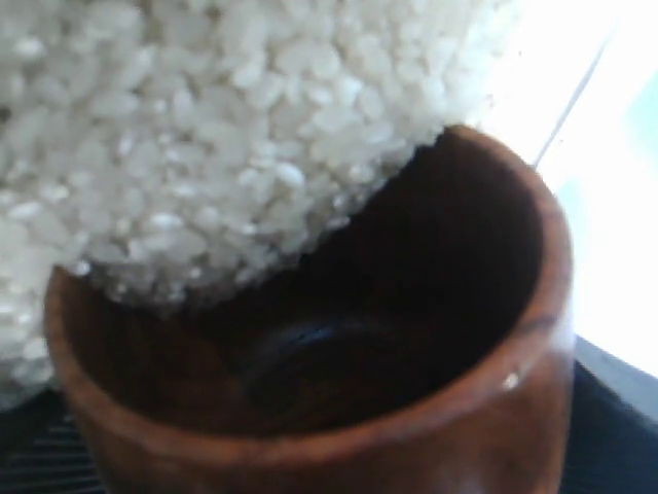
- Compare the depth of the spot at [417, 250] and the spot at [583, 289]; which is closer to the camera?
- The spot at [417, 250].
- Between the spot at [583, 289] and the spot at [637, 330], what's the distance in mm?
- Around 56 millimeters.
- When you look at this photo, can you tell me which of the two, the spot at [642, 239] or the spot at [67, 365], is positioned farther away from the camera that took it?
- The spot at [642, 239].
- Is the spot at [637, 330] nearer the camera than the spot at [67, 337], or is it the reverse?
- The spot at [67, 337].
